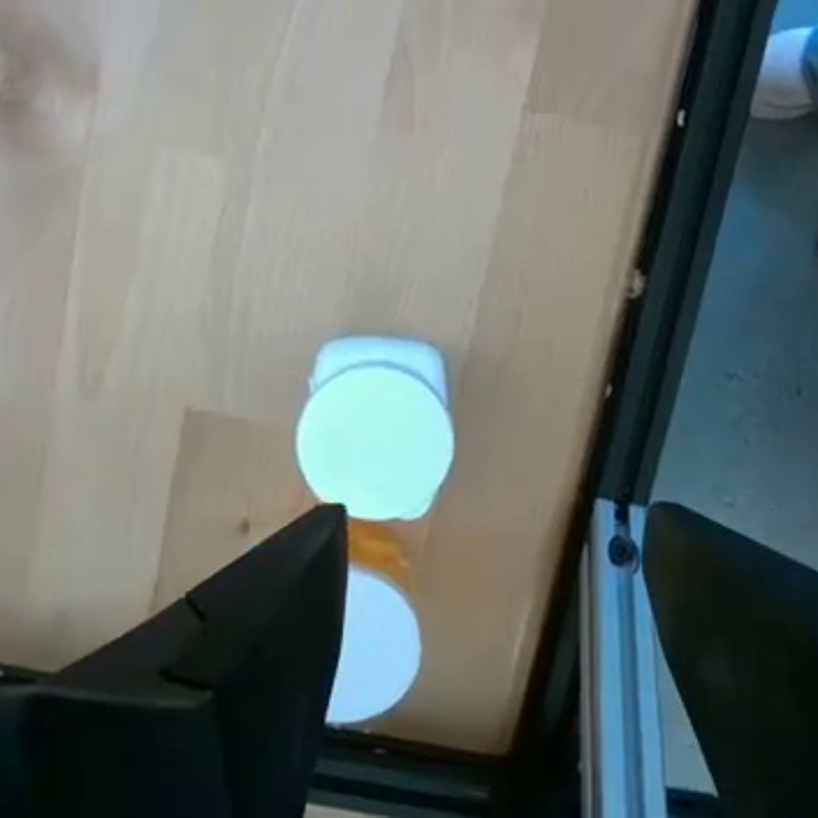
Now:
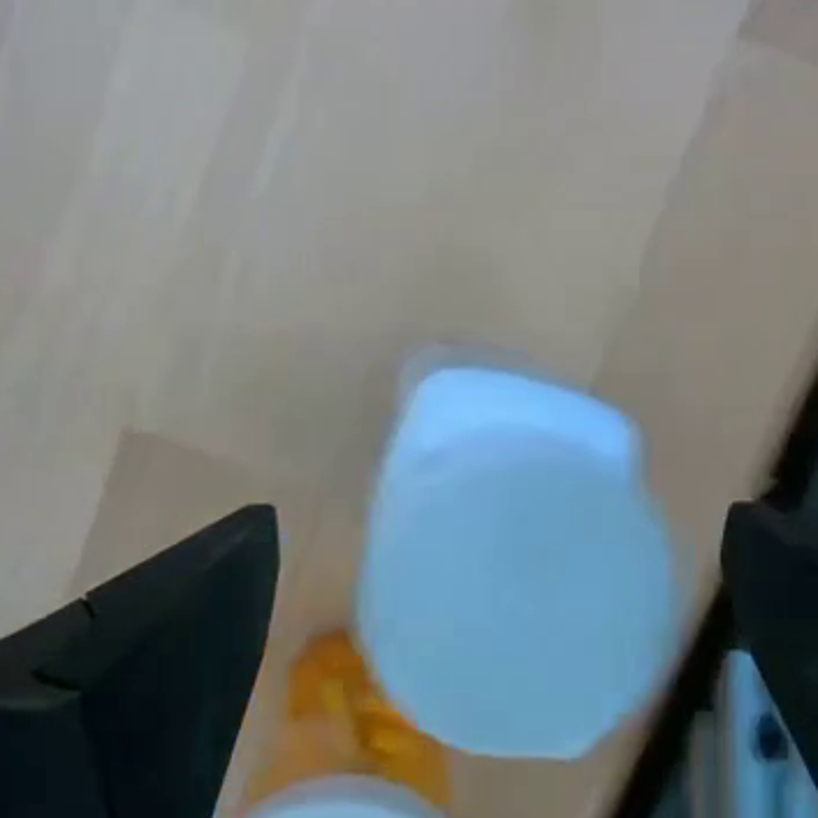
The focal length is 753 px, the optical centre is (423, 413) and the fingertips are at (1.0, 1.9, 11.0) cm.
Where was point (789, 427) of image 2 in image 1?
[610, 351]
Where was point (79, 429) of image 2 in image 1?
[157, 416]
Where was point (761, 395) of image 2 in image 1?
[584, 333]
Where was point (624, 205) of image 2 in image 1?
[469, 231]
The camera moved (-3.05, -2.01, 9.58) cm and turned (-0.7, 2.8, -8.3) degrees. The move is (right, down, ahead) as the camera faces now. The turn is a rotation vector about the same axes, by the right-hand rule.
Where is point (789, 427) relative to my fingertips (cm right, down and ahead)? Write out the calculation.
Match in image 1: (610, 351)
Lens distortion: small
Without the rotation = (610, 351) rotated by (0.7, -2.8, 8.3) degrees = (579, 367)
Parallax in x = 579 - 789 = -210 px
Pixels from centre = 579 - 423 = 156 px
Depth = (focal length * move right - pixels from centre * move ahead) / parallax = (753 * (-3.05) - 156 * 9.58) / (-210) = (-2296.65 - 1494.48) / (-210) = -3791.13 / (-210) = 18.1 cm
Right of the camera = (x - centre x) * depth / focal length = (789 - 423) * 18.1 / 753 = 8.8 cm
Down from the camera = (y - centre y) * depth / focal length = (427 - 413) * 18.1 / 753 = 0.3 cm
From the fingertips = (right, down, depth) - fingertips = (8.8, 0.3, 18.1) - (1.0, 1.9, 11.0) = (7.8, -1.6, 7.1) cm
Between the fingers? no
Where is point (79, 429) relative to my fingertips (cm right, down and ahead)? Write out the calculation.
Match in image 1: (157, 416)
Lens distortion: small
Without the rotation = (157, 416) rotated by (0.7, -2.8, 8.3) degrees = (118, 365)
Parallax in y = 365 - 429 = -64 px
Pixels from centre = 365 - 413 = -48 px
Depth = (focal length * move down - pixels from centre * move ahead) / parallax = (753 * (-2.01) - (-48) * 9.58) / (-64) = (-1513.53 - (-459.84)) / (-64) = -1053.69 / (-64) = 16.5 cm
Right of the camera = (x - centre x) * depth / focal length = (79 - 423) * 16.5 / 753 = -7.5 cm
Down from the camera = (y - centre y) * depth / focal length = (429 - 413) * 16.5 / 753 = 0.4 cm
From the fingertips = (right, down, depth) - fingertips = (-7.5, 0.4, 16.5) - (1.0, 1.9, 11.0) = (-8.5, -1.5, 5.5) cm
Between the fingers? no
